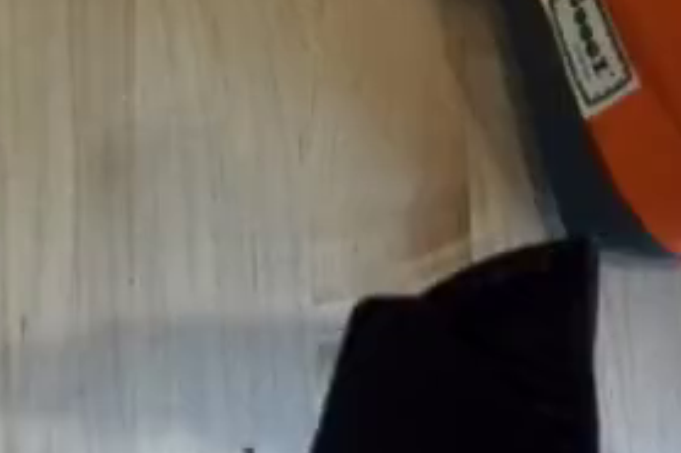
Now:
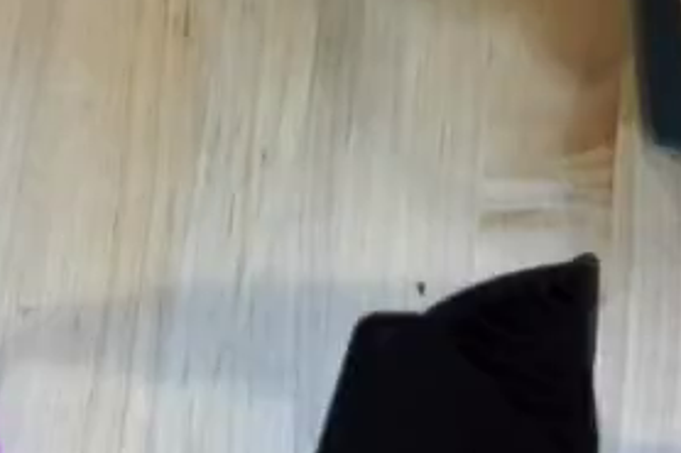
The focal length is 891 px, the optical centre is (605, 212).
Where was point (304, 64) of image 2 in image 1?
[63, 201]
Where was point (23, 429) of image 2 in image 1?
out of view
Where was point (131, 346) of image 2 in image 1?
out of view
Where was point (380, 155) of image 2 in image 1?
[176, 298]
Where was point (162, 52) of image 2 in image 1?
out of view
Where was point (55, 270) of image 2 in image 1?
out of view
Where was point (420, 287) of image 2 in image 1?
out of view
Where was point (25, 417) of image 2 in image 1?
out of view
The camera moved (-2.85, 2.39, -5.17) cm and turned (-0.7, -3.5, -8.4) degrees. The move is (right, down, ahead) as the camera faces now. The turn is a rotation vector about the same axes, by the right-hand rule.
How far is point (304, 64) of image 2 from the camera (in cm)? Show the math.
In image 1: (63, 201)
Lens distortion: small
Without the rotation = (63, 201) rotated by (0.7, 3.5, 8.4) degrees = (142, 118)
Disparity in x = 142 - 304 = -162 px
Pixels from centre = 142 - 605 = -463 px
Depth = (focal length * move right - pixels from centre * move ahead) / disparity = (891 * (-2.85) - (-463) * (-5.17)) / (-162) = (-2539.35 - 2393.71) / (-162) = -4933.06 / (-162) = 30.5 cm
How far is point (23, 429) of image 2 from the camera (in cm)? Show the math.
In image 1: out of view, so can't triangulate
Estimated depth: about 27.1 cm
